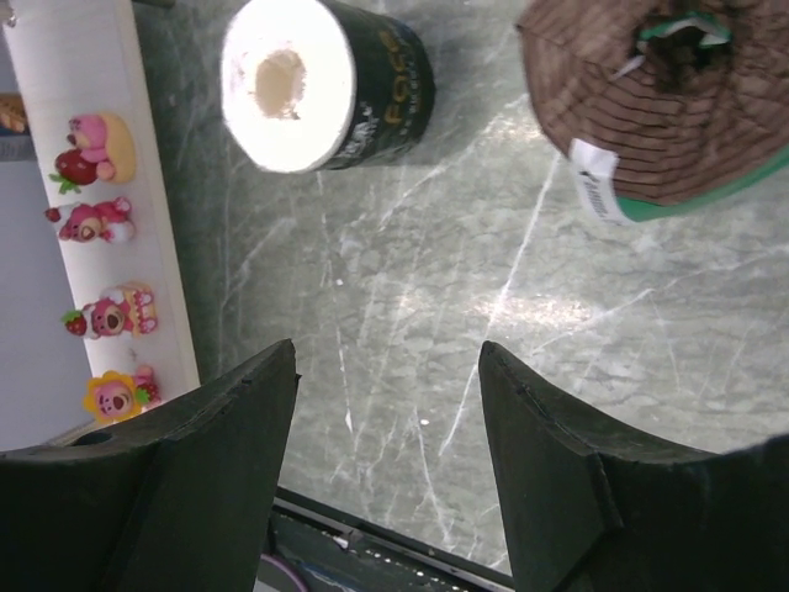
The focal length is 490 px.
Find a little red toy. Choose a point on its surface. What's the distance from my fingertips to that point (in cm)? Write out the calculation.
Where the fingertips would meet: at (386, 353), depth ≈ 14.9 cm
Little red toy: at (80, 222), depth ≈ 42.4 cm
Ahead = object depth − fingertip depth = 42.4 − 14.9 = 27.5 cm
Right of the fingertips ≈ -28.0 cm
Down from the fingertips ≈ -8.1 cm
Distance = √(ahead² + right² + down²) = √(27.5² + (-28.0)² + (-8.1)²) = 40.1 cm
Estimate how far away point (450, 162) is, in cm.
34.4
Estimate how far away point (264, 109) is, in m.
0.285
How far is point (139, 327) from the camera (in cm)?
47.3
